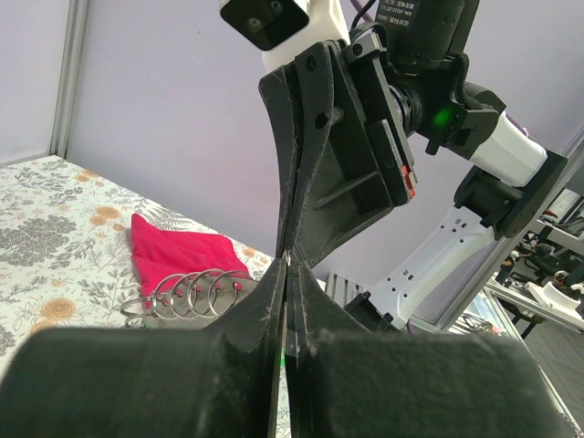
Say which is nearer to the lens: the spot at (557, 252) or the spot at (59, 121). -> spot at (59, 121)
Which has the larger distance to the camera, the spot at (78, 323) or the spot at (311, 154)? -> spot at (78, 323)
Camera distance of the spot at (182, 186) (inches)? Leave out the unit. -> 33.7
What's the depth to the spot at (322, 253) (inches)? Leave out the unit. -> 7.0
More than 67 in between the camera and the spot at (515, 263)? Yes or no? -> No.
